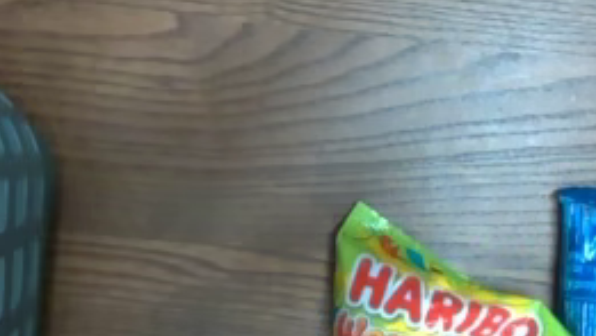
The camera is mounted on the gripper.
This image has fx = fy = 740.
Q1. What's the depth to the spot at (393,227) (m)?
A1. 0.404

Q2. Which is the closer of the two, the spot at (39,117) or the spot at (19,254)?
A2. spot at (19,254)

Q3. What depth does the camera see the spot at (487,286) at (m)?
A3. 0.403

